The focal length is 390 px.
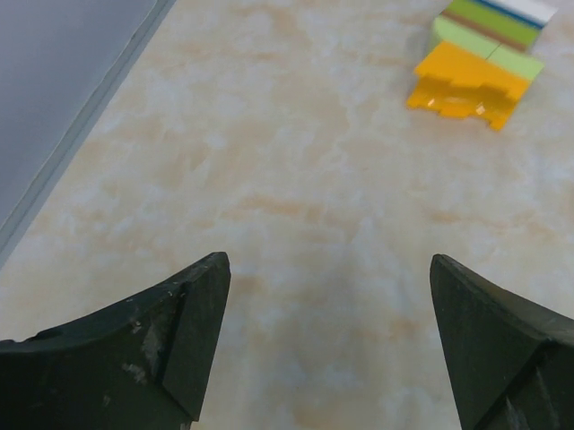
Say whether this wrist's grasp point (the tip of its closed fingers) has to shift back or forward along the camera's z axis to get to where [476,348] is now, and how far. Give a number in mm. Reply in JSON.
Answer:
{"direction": "back", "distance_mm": 51}

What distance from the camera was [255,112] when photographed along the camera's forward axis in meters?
0.28

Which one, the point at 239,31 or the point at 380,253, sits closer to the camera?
the point at 380,253

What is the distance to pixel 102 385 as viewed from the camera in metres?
0.07

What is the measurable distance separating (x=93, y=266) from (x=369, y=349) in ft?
0.53

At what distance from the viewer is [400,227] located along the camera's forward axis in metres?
0.22

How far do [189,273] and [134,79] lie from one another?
0.769 ft

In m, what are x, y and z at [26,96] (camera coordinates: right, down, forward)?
(-0.189, -0.087, 0.300)

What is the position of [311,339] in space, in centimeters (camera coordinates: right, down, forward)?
(1.3, 6.4, 20.1)

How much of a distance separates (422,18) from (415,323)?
0.25 meters

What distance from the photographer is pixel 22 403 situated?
5.9cm

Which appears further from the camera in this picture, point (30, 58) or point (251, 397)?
point (30, 58)

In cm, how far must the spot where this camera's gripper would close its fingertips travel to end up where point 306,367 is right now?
7.4

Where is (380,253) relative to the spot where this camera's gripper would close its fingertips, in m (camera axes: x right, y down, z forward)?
(0.038, 0.003, 0.070)

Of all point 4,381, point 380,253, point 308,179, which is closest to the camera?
point 4,381

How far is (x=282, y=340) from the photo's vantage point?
0.20 meters

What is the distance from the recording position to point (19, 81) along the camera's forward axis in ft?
0.96

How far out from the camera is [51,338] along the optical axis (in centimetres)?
7.5

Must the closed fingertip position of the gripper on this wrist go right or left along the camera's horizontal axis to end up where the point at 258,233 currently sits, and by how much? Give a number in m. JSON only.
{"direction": "left", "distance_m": 0.032}

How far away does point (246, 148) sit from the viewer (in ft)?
0.86

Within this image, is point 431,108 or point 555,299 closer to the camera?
point 555,299

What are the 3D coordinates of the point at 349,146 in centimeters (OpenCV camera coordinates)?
(4.2, -4.6, 25.6)

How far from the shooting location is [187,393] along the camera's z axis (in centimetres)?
11.2

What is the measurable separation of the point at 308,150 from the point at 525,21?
17.6 cm

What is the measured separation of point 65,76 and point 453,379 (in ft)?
1.12

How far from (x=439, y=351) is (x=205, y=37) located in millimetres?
288

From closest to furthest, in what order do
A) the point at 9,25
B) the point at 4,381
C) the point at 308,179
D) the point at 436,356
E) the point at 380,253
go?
the point at 4,381 → the point at 436,356 → the point at 380,253 → the point at 308,179 → the point at 9,25
